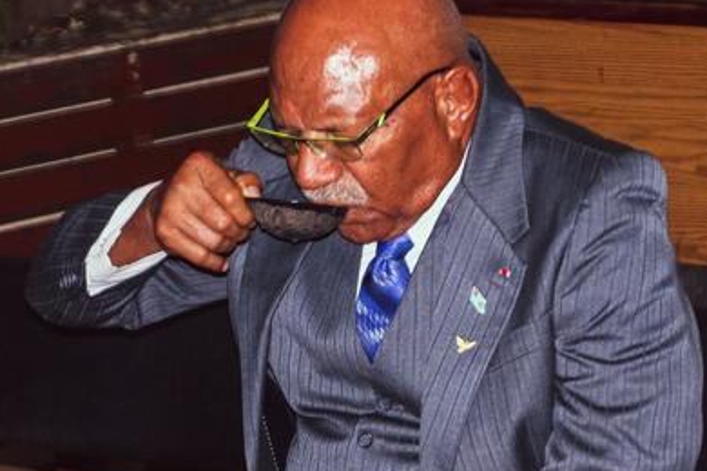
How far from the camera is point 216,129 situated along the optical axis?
683 cm

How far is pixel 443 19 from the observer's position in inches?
95.6

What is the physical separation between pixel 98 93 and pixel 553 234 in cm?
427

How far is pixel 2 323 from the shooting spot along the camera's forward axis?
340cm

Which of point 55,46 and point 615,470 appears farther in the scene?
point 55,46

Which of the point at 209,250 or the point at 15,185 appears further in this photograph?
the point at 15,185

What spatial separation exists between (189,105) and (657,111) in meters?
2.64

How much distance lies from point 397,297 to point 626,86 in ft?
6.34

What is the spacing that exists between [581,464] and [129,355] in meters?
1.10

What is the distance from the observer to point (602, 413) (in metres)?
2.34

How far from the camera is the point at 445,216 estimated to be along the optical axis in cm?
249

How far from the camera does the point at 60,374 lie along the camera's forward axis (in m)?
3.37

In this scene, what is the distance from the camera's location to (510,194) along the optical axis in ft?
8.09

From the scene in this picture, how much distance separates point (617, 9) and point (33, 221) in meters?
2.53

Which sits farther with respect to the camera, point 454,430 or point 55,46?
point 55,46

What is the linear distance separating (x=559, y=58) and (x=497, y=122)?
76.7 inches

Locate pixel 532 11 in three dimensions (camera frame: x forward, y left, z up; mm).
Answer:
(4418, -346, 434)

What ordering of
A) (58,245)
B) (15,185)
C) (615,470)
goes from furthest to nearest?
1. (15,185)
2. (58,245)
3. (615,470)

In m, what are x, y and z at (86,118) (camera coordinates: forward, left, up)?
(6.49, 0.76, 0.33)

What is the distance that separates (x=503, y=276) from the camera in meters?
2.43

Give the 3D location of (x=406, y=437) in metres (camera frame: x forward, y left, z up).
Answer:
(2.50, -0.06, -0.22)

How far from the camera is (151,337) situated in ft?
10.7

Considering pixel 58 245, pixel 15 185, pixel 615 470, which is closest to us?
pixel 615 470
